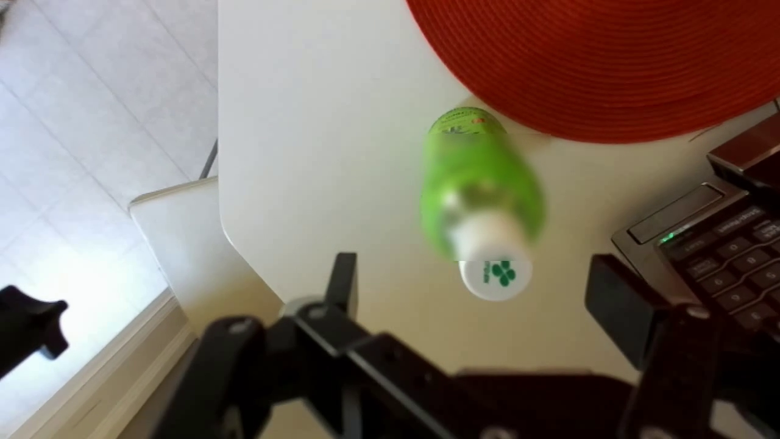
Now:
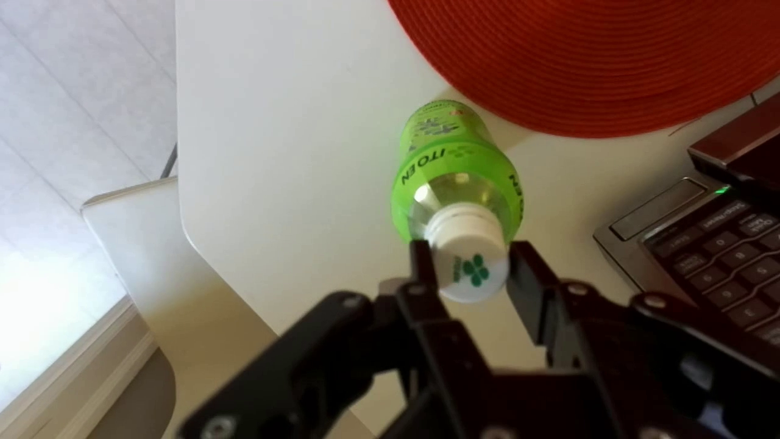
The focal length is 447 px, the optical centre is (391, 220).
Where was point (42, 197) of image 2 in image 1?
[91, 194]
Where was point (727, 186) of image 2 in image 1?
[745, 192]
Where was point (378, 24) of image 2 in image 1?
[404, 37]
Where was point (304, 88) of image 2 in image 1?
[335, 97]
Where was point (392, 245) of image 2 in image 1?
[415, 245]
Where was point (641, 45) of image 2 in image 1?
[660, 53]
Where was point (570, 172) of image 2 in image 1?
[589, 176]
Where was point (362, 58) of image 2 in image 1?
[389, 69]
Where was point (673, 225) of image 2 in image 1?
[689, 229]
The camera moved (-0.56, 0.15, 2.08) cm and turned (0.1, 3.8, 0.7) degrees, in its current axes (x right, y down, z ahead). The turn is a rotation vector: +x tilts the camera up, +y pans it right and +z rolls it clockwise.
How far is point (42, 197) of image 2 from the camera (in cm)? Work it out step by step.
Match in image 1: (91, 194)
Lens distortion: small
Without the rotation = (91, 194) rotated by (-0.1, -3.8, -0.7) degrees = (46, 198)
Parallax in x = 46 − 42 = 4 px, too small to triangulate
Depth by eye ≈ 119.3 cm
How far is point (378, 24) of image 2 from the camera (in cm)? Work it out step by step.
Match in image 1: (404, 37)
Lens distortion: small
Without the rotation = (404, 37) rotated by (-0.1, -3.8, -0.7) degrees = (372, 38)
Parallax in y = 38 − 24 = 14 px
Pixels from centre = 38 − 220 = -182 px
Depth = (focal length × move down − pixels from centre × move ahead) ÷ parallax = (447 × 0.15 − (-182) × 2.08) ÷ 14 = (67.05 − (-378.56)) ÷ 14 = 445.61 ÷ 14 = 31.8 cm
